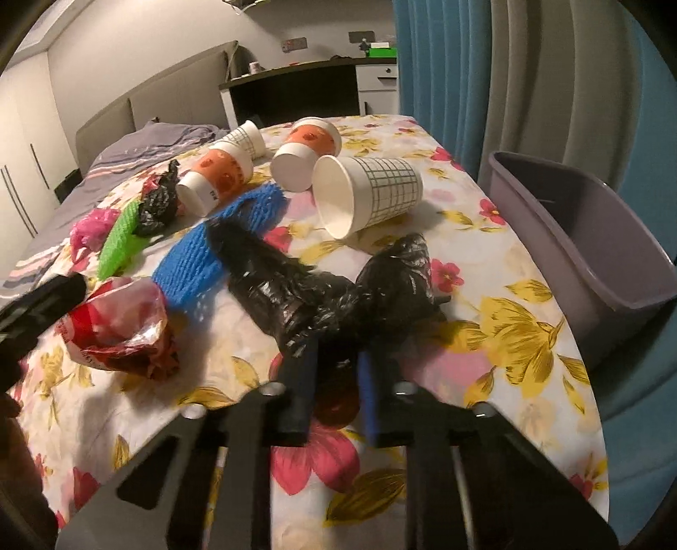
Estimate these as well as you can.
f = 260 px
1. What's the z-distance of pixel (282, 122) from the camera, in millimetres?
1442 millimetres
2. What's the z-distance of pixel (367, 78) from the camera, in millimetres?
1011 millimetres
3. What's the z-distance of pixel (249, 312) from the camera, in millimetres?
147 millimetres
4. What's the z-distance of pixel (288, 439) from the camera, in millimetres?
63 millimetres
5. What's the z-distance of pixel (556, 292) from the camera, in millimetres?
151 millimetres
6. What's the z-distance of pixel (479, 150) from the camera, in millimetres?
464 millimetres
